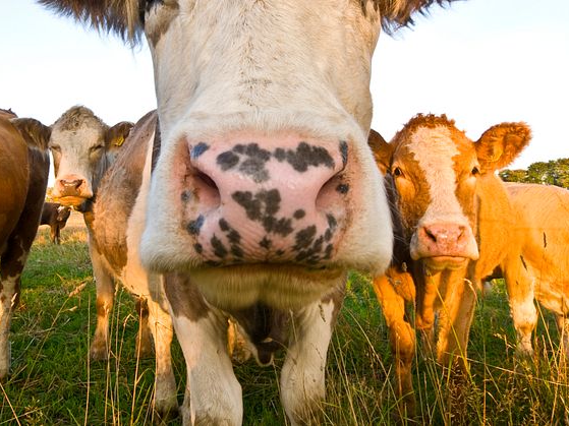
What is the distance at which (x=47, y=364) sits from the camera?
4.11 m

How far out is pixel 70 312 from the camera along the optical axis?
557cm

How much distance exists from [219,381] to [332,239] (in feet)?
4.46

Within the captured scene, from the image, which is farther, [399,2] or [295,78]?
[399,2]

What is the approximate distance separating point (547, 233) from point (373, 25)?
14.4 ft

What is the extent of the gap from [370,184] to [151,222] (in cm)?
64

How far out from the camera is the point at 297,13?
172cm

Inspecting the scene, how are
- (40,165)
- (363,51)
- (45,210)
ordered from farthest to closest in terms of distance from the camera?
(45,210), (40,165), (363,51)

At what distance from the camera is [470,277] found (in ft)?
13.2

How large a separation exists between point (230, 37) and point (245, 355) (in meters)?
3.36

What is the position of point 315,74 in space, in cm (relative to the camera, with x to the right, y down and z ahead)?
(10, -45, 157)

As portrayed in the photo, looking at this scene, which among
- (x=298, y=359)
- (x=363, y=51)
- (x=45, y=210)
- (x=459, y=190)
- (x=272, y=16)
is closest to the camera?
(x=272, y=16)

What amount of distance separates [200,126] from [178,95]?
2.29 ft

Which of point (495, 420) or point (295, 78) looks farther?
point (495, 420)

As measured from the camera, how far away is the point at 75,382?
3.67 m

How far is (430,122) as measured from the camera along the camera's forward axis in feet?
13.0

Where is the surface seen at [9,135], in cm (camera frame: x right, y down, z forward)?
(-265, -75, 471)

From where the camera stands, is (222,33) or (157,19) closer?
(222,33)

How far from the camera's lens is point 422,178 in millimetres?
3622

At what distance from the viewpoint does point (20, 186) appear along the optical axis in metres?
4.43

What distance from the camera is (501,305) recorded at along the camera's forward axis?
22.1 ft

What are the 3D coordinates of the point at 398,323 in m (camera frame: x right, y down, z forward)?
(0.87, 0.85, 3.68)

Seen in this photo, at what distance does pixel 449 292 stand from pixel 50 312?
441cm
